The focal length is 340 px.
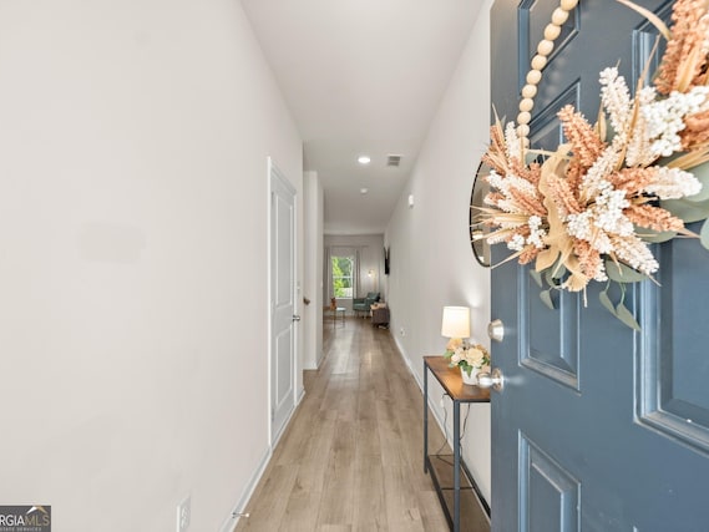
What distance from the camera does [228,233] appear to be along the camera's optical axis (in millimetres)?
1832

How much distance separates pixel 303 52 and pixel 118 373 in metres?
2.23

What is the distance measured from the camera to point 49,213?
0.80 m

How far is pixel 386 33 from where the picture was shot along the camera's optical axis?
6.98 ft

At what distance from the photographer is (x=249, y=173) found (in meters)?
2.16

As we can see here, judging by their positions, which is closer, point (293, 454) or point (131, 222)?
point (131, 222)

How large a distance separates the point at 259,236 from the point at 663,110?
85.9 inches

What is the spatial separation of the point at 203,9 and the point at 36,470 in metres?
1.73

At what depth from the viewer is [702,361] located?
16.0 inches

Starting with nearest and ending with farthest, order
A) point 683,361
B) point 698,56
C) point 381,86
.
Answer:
point 698,56 → point 683,361 → point 381,86

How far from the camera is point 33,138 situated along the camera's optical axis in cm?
76

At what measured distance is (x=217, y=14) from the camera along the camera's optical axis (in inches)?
65.5

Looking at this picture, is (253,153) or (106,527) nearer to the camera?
(106,527)

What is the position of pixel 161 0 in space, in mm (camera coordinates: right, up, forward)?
(-661, 913, 1219)

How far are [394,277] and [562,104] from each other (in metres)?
6.76

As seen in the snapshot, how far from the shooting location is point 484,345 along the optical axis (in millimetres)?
1976

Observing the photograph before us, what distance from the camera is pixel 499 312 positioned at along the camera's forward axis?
940 millimetres

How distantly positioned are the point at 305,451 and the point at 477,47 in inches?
115

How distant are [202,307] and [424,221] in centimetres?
276

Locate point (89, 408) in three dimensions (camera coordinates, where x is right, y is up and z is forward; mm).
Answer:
(-659, -354, 891)

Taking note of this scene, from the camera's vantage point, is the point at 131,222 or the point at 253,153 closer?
the point at 131,222

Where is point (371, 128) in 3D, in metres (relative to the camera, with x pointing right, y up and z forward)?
(0.19, 1.40, 3.52)

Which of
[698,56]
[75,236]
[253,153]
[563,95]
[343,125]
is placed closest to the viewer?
[698,56]
